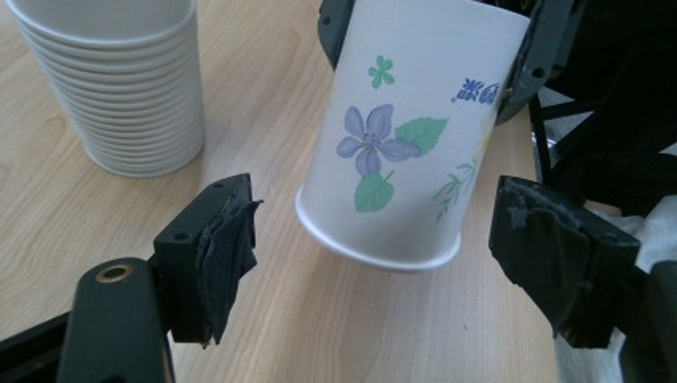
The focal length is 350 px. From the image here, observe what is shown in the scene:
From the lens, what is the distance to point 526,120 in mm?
352

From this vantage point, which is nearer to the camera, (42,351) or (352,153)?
(42,351)

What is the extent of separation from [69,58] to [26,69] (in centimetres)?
13.7

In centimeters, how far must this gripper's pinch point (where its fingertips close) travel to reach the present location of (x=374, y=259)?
2.1

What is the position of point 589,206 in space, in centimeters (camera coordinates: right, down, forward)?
(24.9, 1.5, 34.1)

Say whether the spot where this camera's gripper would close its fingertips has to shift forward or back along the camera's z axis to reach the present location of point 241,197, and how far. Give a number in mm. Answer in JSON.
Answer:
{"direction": "back", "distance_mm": 18}

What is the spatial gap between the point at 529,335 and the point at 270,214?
185mm

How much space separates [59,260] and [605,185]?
486 millimetres

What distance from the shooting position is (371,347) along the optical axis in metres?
0.194

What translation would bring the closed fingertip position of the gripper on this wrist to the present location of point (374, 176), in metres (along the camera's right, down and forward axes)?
(0.001, -0.007, -0.004)

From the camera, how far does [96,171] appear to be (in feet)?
0.680

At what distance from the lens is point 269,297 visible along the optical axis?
19.4 cm

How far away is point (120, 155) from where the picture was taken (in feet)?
0.641

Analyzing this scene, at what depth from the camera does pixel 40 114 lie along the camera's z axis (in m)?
0.218

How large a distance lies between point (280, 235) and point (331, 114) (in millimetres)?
120

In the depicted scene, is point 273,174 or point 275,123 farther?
point 275,123

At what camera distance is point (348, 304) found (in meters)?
0.203

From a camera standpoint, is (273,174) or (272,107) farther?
(272,107)

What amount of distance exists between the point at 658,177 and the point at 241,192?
43.0cm

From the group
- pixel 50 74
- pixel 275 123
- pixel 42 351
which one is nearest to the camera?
pixel 42 351

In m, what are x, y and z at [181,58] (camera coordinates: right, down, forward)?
(-0.076, -0.064, 0.166)

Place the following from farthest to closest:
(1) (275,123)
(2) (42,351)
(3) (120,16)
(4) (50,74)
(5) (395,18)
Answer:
1. (1) (275,123)
2. (4) (50,74)
3. (3) (120,16)
4. (5) (395,18)
5. (2) (42,351)

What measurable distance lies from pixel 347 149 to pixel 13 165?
0.683ft

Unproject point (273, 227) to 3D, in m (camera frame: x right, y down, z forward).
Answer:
(-0.040, 0.022, 0.217)

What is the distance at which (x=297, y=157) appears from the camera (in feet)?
0.825

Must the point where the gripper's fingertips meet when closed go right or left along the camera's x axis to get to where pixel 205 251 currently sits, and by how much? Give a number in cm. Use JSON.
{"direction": "left", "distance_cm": 3.8}

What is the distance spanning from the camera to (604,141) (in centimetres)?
39.7
